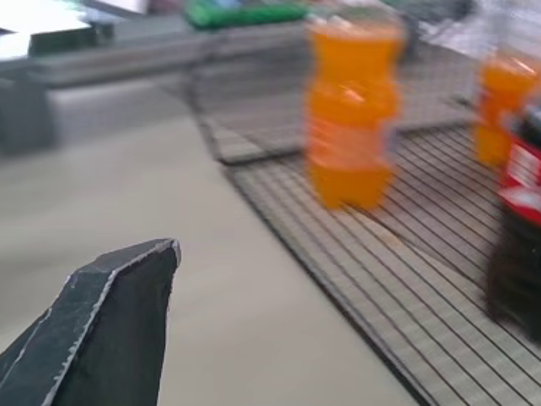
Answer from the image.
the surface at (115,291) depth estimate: 8 centimetres.
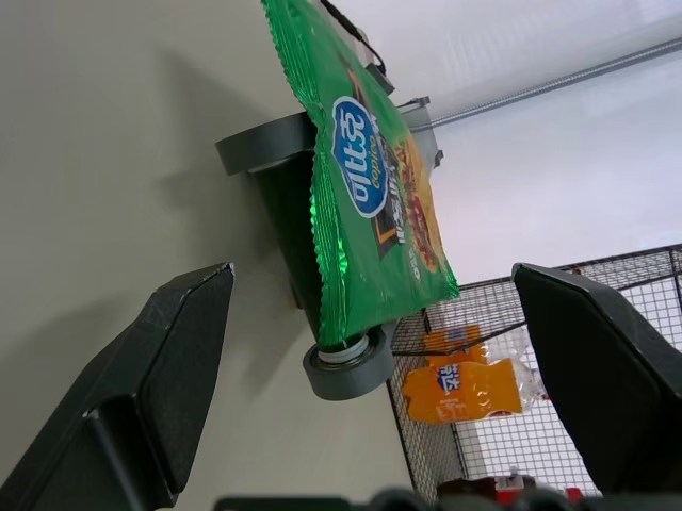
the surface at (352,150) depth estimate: 17 centimetres.
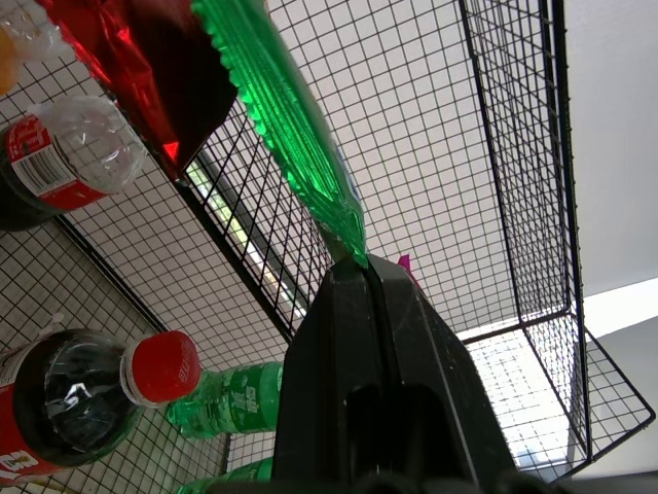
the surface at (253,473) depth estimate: 32 centimetres.
